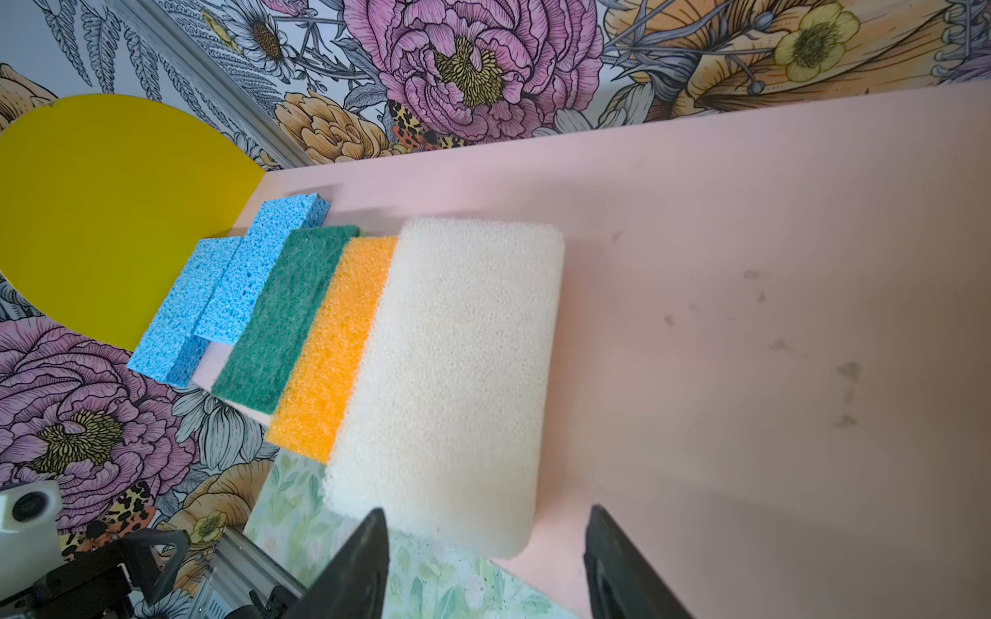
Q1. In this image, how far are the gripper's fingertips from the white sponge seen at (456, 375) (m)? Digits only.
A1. 0.050

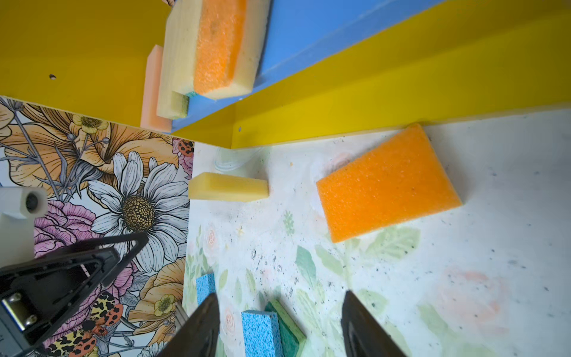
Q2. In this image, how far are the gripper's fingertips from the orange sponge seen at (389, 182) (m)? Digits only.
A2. 0.143

